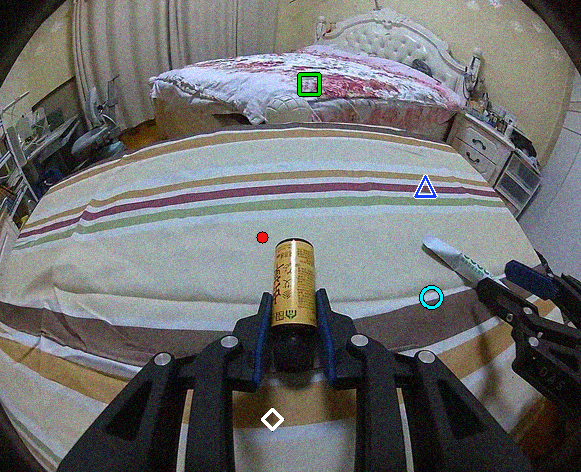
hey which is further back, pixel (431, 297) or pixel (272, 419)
That's pixel (431, 297).

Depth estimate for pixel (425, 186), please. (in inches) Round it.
Approximately 8 inches.

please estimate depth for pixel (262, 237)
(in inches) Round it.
The camera is 6 inches from pixel (262, 237).

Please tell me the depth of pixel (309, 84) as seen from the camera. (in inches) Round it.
Its depth is about 18 inches.

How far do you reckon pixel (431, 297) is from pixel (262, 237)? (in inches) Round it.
5 inches or so.

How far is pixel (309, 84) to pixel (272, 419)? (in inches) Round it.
Roughly 24 inches in a straight line.

